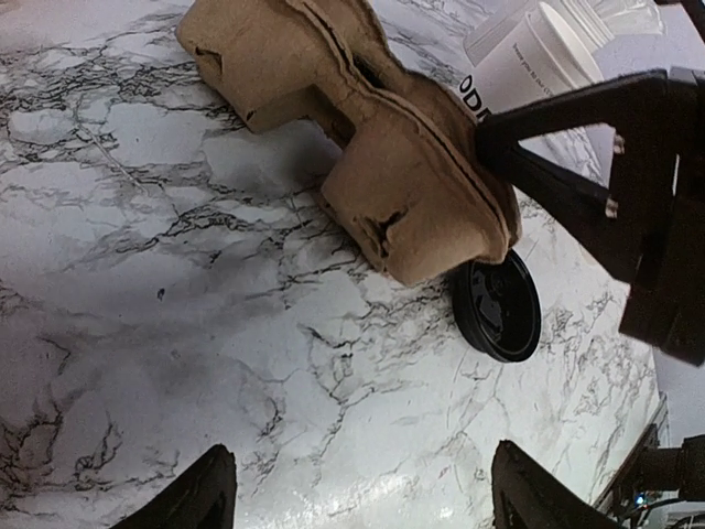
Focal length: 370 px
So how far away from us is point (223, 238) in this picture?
About 17.5 cm.
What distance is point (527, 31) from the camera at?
About 22.8 cm.
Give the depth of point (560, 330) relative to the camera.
About 31.5 cm.
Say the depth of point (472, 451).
About 22.1 cm.
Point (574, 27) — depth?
About 28.1 cm.
